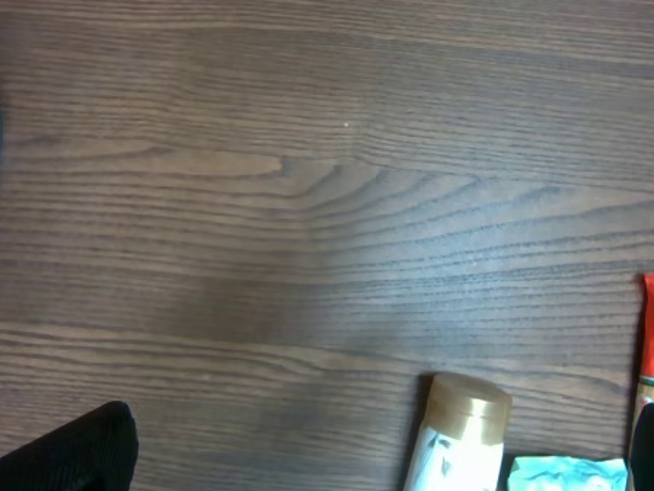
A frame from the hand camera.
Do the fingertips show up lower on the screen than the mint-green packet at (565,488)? No.
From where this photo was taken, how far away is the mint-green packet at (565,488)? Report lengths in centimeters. ~28.3 cm.
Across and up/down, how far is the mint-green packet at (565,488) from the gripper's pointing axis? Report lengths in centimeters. 11.4 cm right, then 17.4 cm down.
